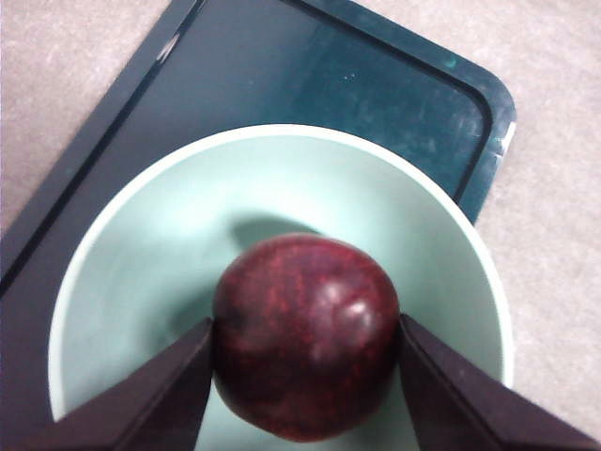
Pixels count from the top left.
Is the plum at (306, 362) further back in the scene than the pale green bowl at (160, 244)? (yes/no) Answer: no
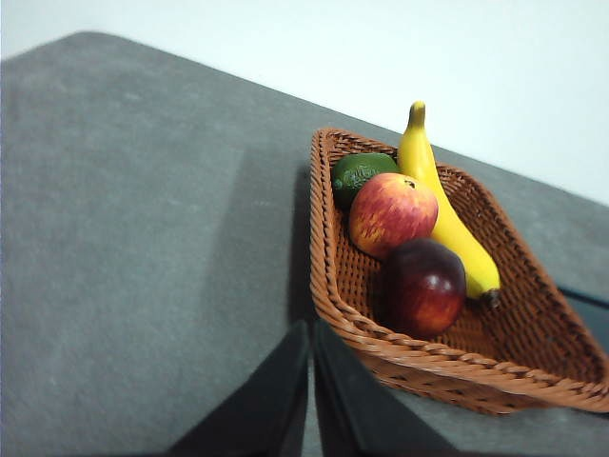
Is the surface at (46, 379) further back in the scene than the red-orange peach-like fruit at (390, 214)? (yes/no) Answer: no
